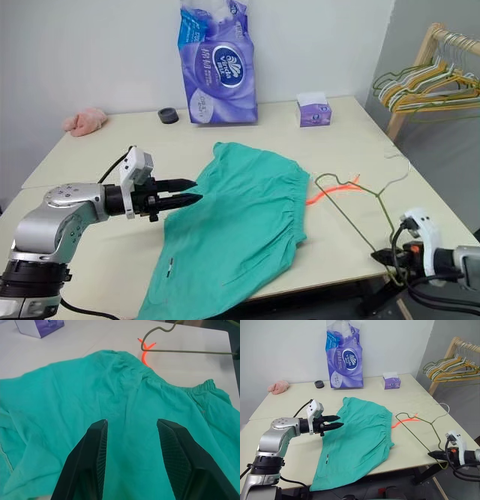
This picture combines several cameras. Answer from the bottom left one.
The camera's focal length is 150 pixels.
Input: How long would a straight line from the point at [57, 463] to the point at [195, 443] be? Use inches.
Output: 7.0 in.
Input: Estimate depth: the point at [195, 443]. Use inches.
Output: 2.7 in.
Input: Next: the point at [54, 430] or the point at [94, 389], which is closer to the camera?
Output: The point at [54, 430].
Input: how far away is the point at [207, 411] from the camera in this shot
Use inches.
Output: 9.9 in.
